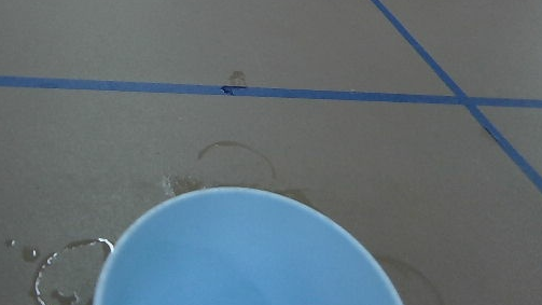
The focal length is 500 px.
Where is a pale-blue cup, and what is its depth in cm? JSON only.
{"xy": [230, 280], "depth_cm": 16.4}
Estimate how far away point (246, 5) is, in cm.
43.8
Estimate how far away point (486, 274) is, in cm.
24.9
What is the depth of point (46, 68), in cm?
31.7
